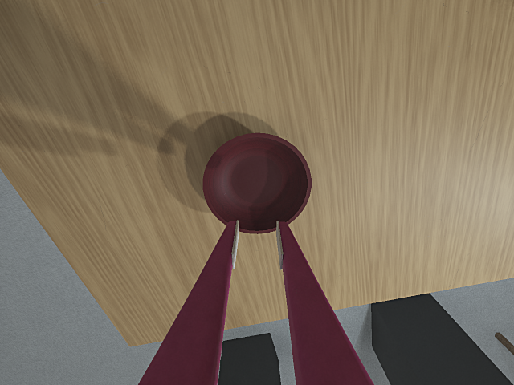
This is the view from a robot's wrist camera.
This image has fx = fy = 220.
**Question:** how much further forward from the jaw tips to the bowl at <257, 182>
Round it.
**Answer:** About 6 cm.

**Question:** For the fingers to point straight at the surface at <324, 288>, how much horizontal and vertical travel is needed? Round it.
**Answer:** 7 cm to the right and 12 cm down, roughly.

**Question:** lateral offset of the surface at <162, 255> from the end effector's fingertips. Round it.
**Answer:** For the surface at <162, 255>: 9 cm to the left.

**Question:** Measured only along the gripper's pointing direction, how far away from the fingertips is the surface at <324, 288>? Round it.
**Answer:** Roughly 6 cm ahead of the tips.

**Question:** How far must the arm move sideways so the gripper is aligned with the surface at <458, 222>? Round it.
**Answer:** Estimate: 19 cm to the right.

